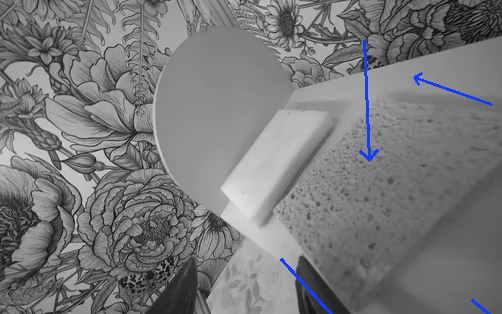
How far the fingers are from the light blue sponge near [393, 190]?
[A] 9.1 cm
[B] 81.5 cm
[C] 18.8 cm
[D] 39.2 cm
[A] 9.1 cm
